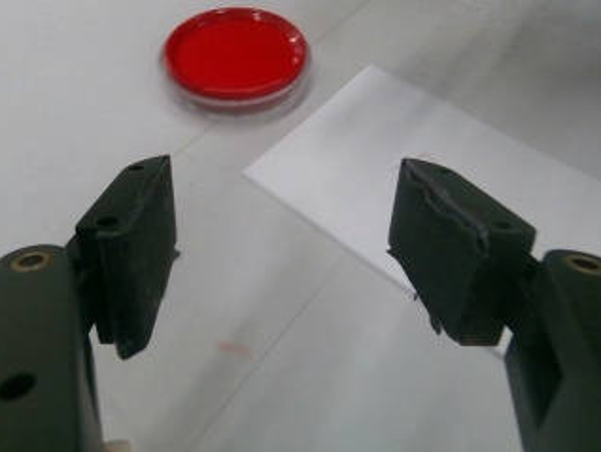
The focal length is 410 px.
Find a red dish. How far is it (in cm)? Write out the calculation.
Location: (235, 52)
Edges: (163, 59), (309, 59)
Size in pixels = 309 − 163 = 146 px
Physical size ≈ 7.5 cm
Depth = focal length × physical size ÷ size in pixels = 410 × 7.5 ÷ 146 = 21.1 cm
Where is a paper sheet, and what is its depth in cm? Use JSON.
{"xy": [526, 182], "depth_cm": 18.6}
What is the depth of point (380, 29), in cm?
25.1
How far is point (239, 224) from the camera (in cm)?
17.4
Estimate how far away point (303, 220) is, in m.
0.175
